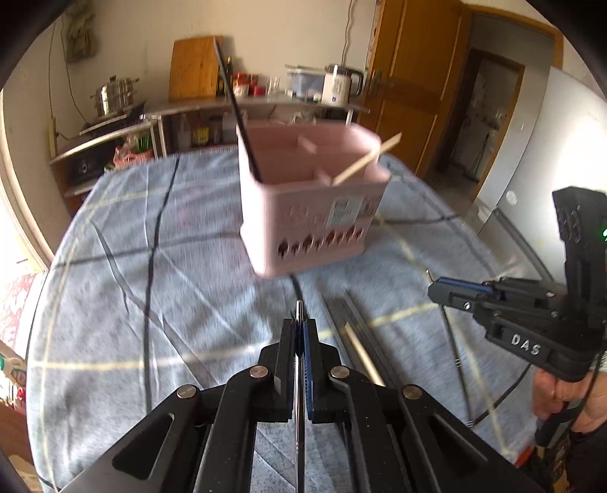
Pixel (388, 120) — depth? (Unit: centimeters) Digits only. 123.0
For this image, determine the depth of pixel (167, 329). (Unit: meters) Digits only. 0.193
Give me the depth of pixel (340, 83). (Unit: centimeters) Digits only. 91.5
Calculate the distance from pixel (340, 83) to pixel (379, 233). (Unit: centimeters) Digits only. 106.9
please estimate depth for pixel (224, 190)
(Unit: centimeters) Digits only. 35.0
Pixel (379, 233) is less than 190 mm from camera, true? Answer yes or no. no
